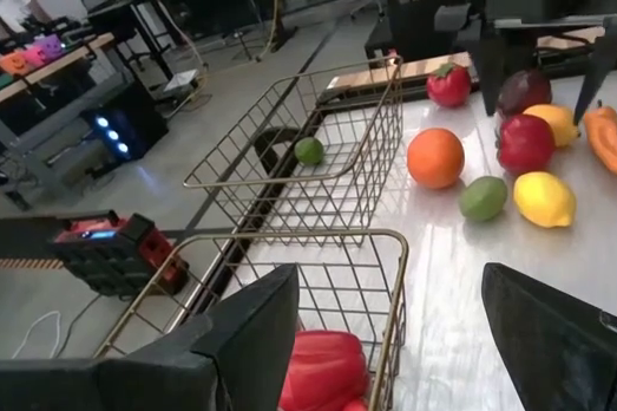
**Question:** Is the orange fruit less than 80 centimeters from where the fingers end?
**Answer:** Yes

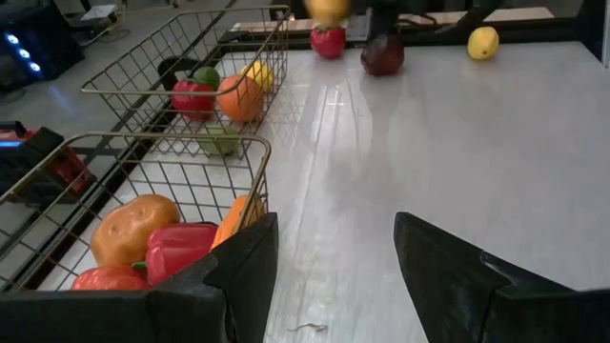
**Question:** Is the orange fruit less than 90 centimeters from where the fingers end?
**Answer:** Yes

